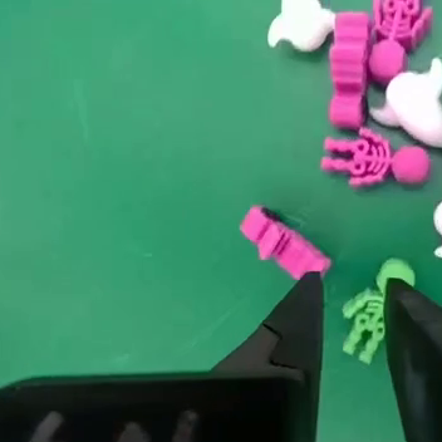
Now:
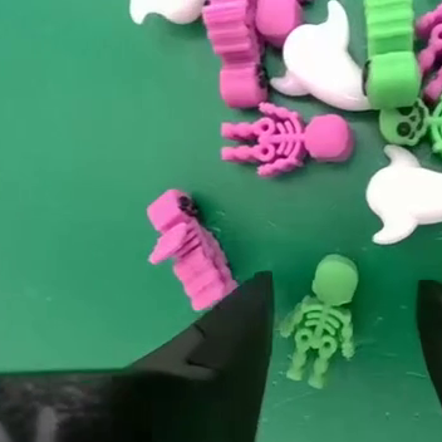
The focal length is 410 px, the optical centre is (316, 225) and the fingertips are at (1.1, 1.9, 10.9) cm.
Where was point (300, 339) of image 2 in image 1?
[359, 321]
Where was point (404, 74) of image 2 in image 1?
out of view
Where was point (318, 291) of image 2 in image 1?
[380, 286]
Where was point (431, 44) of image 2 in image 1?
out of view
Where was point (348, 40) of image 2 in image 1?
[441, 91]
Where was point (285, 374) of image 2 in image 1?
[342, 347]
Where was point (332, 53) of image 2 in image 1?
[427, 99]
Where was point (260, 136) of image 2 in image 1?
[355, 153]
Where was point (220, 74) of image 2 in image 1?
[331, 99]
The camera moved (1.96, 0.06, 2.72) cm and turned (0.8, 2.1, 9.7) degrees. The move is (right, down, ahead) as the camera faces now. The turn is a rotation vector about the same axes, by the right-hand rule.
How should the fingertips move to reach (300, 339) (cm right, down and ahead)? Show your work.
In image 1: (359, 321)
Lens distortion: small
Without the rotation = (359, 321) rotated by (-0.8, -2.1, -9.7) degrees = (360, 319)
Parallax in x = 360 - 300 = 60 px
Pixels from centre = 360 - 316 = 44 px
Depth = (focal length × move right - pixels from centre × move ahead) / parallax = (410 × 1.96 - 44 × 2.72) / 60 = (803.6 - 119.68) / 60 = 683.92 / 60 = 11.4 cm
Right of the camera = (x - centre x) × depth / focal length = (300 - 316) × 11.4 / 410 = -0.4 cm
Down from the camera = (y - centre y) × depth / focal length = (339 - 225) × 11.4 / 410 = 3.2 cm
From the fingertips = (right, down, depth) - fingertips = (-0.4, 3.2, 11.4) - (1.1, 1.9, 10.9) = (-1.5, 1.3, 0.5) cm
Between the fingers? maybe
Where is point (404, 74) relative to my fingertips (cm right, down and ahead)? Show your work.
In image 1: out of view, so can't triangulate
Depth ≈ 9.2 cm
Right of the camera = (x - centre x) × depth / focal length = (404 - 316) × 9.2 / 410 = 2.0 cm
Down from the camera = (y - centre y) × depth / focal length = (74 - 225) × 9.2 / 410 = -3.4 cm
From the fingertips = (right, down, depth) - fingertips = (2.0, -3.4, 9.2) - (1.1, 1.9, 10.9) = (0.9, -5.3, -1.7) cm
Between the fingers? no
